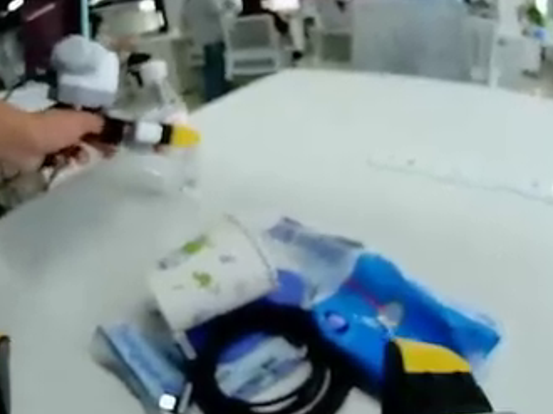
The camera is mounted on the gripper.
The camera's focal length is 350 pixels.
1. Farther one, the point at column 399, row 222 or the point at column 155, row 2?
point at column 155, row 2
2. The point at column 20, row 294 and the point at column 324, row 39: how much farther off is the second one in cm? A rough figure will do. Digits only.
187
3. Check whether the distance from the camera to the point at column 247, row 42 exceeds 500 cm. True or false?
false
